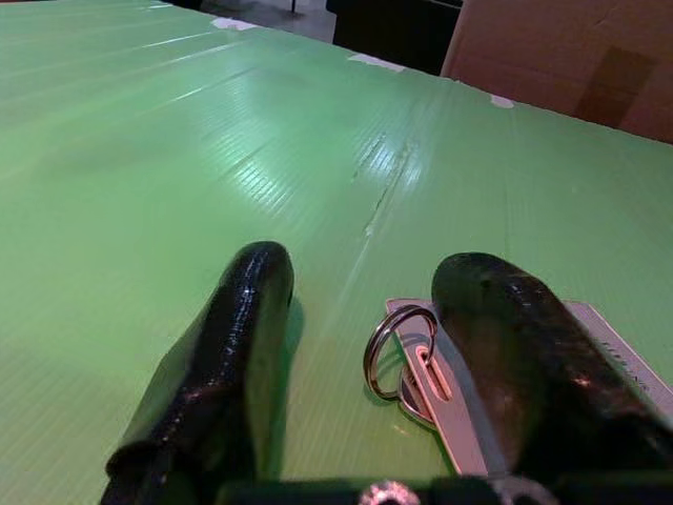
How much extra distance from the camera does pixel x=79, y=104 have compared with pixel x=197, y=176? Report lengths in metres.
0.038
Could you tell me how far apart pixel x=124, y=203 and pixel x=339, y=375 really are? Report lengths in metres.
0.103
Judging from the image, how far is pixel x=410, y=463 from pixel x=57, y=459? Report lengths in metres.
0.070
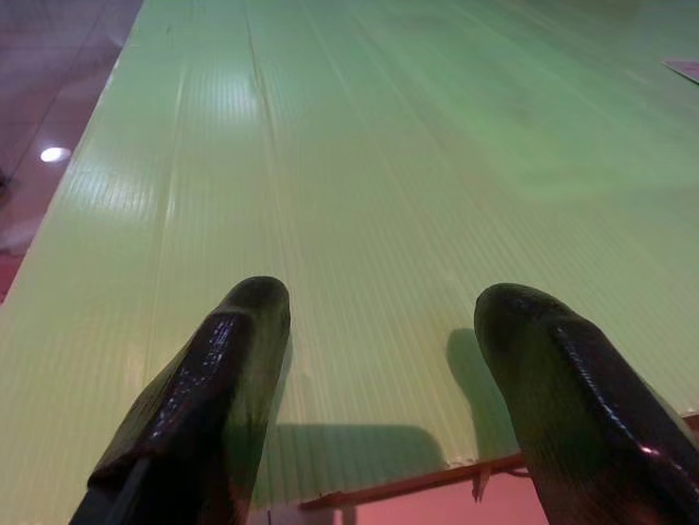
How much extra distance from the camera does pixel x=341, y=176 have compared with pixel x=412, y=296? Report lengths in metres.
0.050
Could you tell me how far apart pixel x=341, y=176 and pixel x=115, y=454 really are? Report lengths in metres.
0.149
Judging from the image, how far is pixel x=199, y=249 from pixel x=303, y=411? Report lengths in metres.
0.072
